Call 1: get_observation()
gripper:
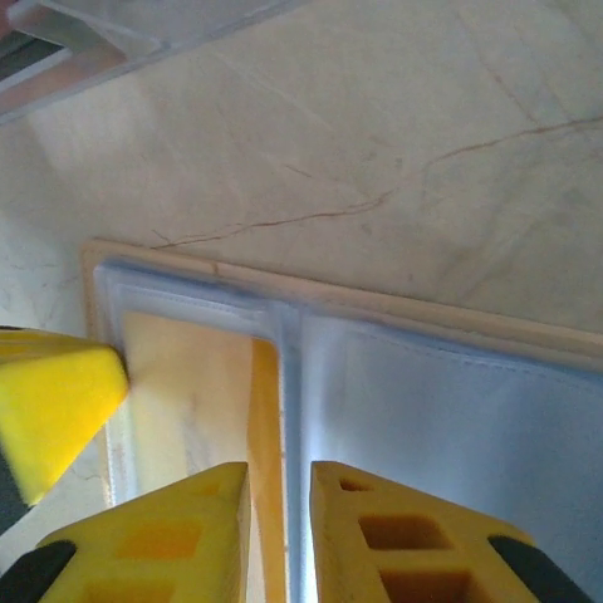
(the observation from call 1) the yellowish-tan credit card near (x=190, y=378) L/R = left
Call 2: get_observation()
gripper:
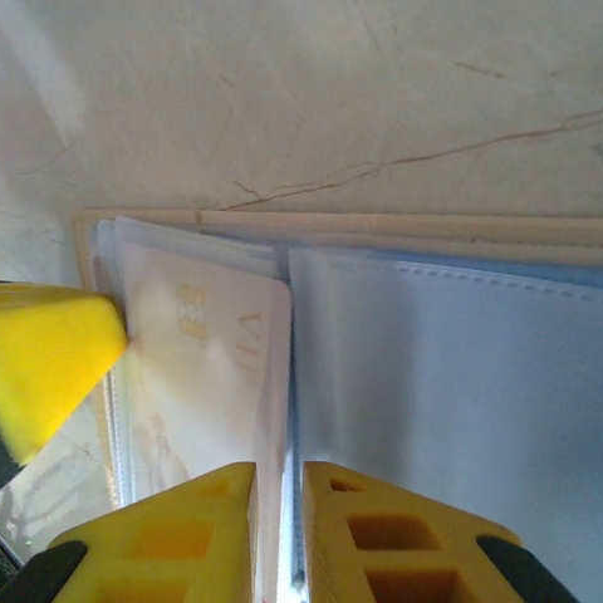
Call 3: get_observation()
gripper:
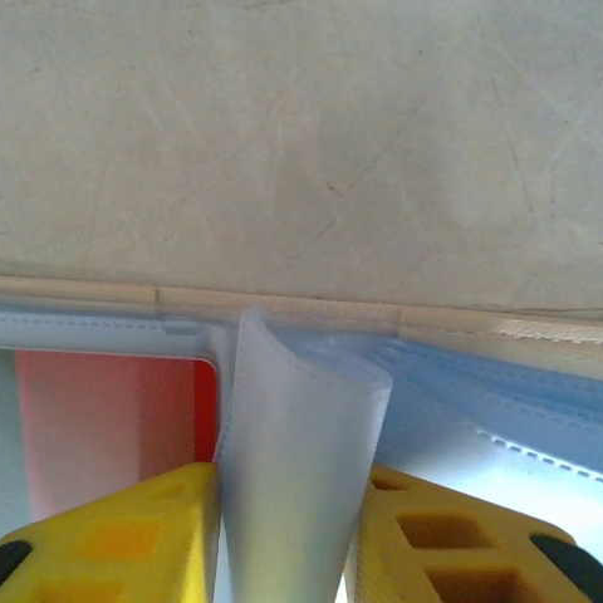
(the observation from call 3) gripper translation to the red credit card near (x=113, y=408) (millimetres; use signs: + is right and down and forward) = [-31, -13, 8]
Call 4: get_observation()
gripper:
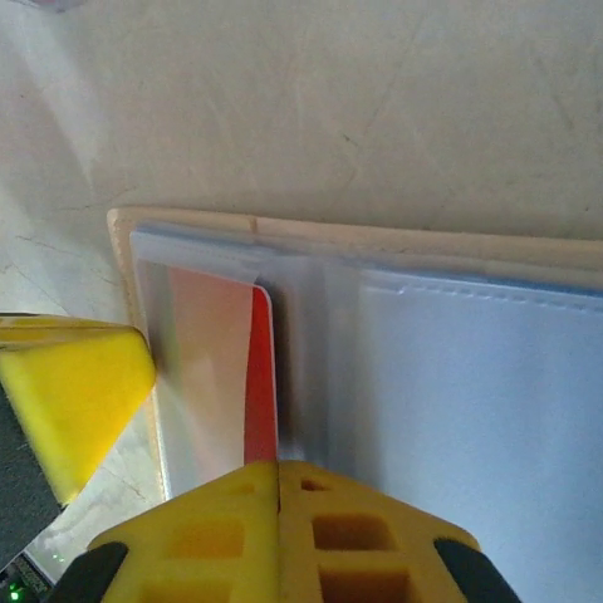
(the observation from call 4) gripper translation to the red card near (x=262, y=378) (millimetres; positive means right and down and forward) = [-3, -15, 14]
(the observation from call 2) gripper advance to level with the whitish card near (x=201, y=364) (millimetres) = 32
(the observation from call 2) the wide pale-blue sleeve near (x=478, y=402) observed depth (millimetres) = 76
